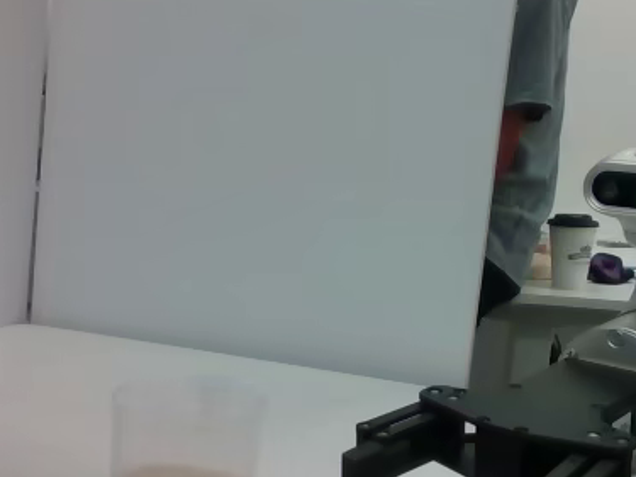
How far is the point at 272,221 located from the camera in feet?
2.907

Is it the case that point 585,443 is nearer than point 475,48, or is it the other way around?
point 585,443

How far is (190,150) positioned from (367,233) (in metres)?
0.171

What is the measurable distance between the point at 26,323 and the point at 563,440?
67.8cm

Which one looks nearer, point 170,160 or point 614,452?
point 614,452

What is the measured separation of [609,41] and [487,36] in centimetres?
152.4

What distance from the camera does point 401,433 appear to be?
0.385 metres

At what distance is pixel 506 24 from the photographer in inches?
32.94

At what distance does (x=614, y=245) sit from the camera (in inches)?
82.33

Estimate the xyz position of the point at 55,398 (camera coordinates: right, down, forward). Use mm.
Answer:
(-181, 110, 718)

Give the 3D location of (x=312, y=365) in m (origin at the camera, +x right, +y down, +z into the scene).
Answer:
(-0.004, 0.109, 0.883)

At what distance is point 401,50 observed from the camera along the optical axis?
0.853m

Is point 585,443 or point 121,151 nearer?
point 585,443

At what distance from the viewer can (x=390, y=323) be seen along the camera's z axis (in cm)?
86.9

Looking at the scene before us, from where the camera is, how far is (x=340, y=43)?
2.833 feet

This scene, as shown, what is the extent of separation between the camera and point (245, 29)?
2.892 ft

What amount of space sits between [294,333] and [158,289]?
128mm

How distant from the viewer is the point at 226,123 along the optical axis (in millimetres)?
890

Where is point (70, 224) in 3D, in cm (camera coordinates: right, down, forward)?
(-22.0, -1.2, 92.9)

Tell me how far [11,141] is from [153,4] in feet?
0.554

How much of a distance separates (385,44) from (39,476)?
457 millimetres
